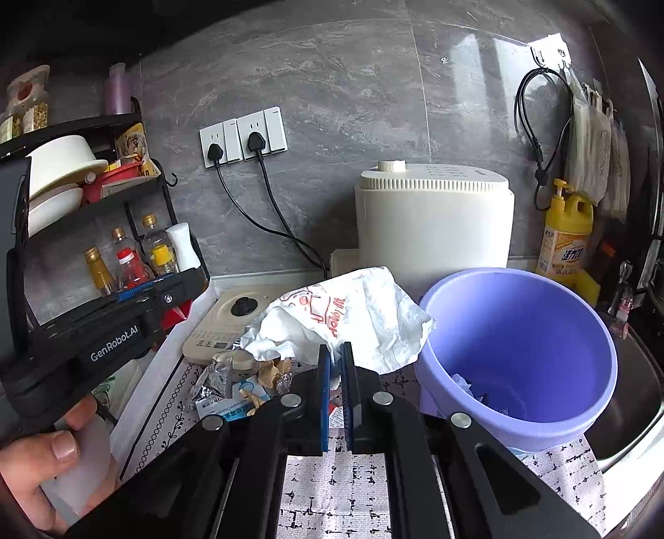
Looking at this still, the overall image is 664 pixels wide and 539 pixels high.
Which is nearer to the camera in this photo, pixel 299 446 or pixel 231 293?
pixel 299 446

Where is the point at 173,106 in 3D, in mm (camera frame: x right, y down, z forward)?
(-342, -384, 369)

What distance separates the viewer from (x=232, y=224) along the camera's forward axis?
510 millimetres

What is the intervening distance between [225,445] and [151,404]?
0.407 metres

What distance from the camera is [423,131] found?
15.02 inches

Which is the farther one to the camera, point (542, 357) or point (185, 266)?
point (185, 266)

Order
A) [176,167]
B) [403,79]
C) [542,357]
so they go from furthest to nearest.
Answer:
1. [176,167]
2. [403,79]
3. [542,357]

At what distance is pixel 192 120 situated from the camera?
390mm

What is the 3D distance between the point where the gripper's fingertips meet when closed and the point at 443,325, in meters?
0.161

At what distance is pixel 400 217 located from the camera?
0.819 ft

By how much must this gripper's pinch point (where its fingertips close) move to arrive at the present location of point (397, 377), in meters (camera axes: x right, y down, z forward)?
(0.092, 0.096, 0.210)

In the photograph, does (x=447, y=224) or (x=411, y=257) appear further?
(x=411, y=257)

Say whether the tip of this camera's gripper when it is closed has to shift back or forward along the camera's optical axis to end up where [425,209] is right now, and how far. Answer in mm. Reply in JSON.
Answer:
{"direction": "forward", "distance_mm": 105}

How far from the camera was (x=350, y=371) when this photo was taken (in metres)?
0.098

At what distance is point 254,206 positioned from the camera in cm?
48.6

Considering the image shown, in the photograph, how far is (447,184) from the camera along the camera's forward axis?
219mm

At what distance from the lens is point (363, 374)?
3.78 inches

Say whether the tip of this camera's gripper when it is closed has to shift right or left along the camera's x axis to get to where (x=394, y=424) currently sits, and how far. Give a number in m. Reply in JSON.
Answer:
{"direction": "right", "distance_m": 0.017}

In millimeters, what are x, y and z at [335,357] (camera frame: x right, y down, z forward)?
(2, 36, 121)

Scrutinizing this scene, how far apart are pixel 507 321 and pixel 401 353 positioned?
20.6 cm

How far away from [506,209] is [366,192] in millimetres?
160

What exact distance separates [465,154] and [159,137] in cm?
64.9

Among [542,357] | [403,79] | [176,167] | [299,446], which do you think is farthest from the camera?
[176,167]

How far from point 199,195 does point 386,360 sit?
527 millimetres

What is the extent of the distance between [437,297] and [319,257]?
342 mm

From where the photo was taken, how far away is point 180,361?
0.410 meters

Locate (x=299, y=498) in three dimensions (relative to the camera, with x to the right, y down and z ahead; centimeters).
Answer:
(-3.5, 23.3, 20.3)
